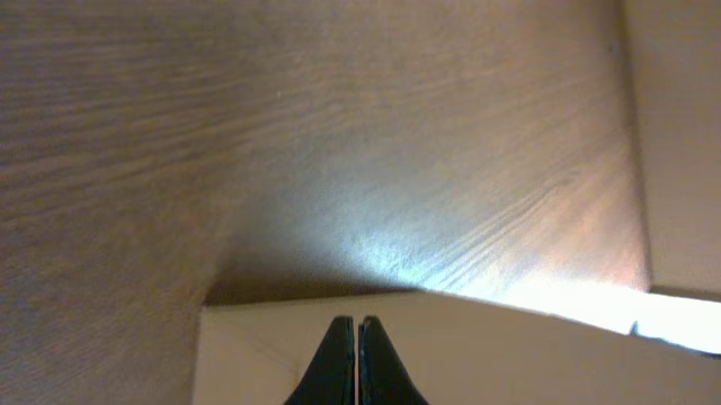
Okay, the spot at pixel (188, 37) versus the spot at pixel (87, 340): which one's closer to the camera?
spot at pixel (87, 340)

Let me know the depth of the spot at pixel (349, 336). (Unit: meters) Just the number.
0.079

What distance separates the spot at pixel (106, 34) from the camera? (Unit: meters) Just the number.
0.168

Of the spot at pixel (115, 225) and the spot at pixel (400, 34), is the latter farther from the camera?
yes

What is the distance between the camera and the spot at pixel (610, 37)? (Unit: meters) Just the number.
0.653

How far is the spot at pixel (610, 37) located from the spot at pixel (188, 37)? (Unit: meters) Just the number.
0.741

